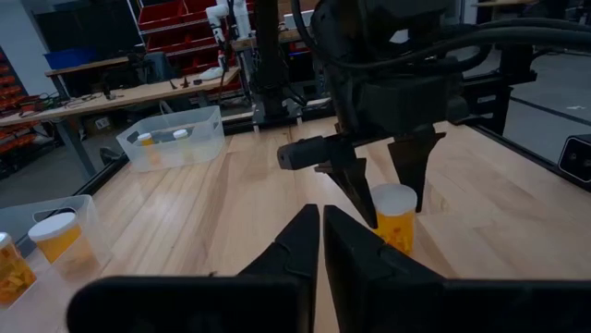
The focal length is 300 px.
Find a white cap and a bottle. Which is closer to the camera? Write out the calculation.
White cap: at (58, 223), depth ≈ 32.7 cm
Bottle: at (181, 134), depth ≈ 59.5 cm
Comparison: 32.7 < 59.5
Answer: white cap
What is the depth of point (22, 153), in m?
3.531
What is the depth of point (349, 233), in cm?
8.1
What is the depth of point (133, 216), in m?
0.458
